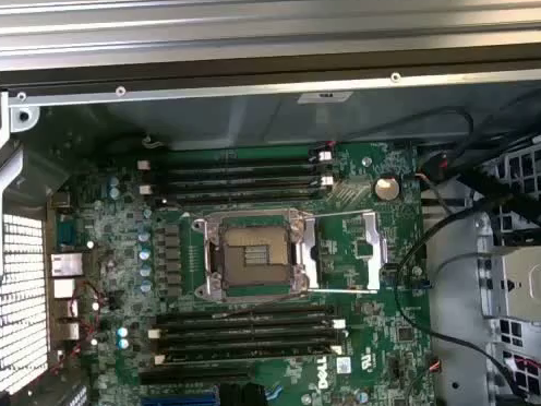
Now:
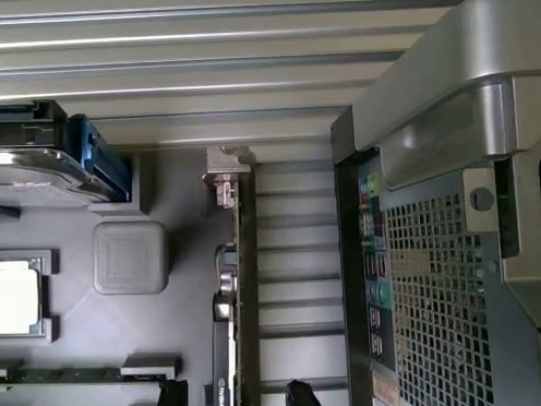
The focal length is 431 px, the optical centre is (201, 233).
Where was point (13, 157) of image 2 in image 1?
out of view
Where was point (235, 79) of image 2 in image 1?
out of view
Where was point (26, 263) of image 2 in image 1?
out of view
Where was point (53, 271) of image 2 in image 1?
out of view
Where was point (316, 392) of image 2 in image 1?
hidden
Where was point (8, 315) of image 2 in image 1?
out of view
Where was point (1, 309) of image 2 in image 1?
out of view
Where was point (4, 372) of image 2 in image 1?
out of view
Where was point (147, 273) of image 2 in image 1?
out of view
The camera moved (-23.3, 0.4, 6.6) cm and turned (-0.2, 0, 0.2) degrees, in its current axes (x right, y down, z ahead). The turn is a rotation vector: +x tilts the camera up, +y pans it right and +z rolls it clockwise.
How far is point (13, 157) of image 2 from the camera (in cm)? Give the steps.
Same point in image 1: out of view, so can't triangulate
Estimated depth ≈ 16.5 cm
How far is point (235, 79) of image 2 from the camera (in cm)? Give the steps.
Same point in image 1: out of view, so can't triangulate
Estimated depth ≈ 32.1 cm
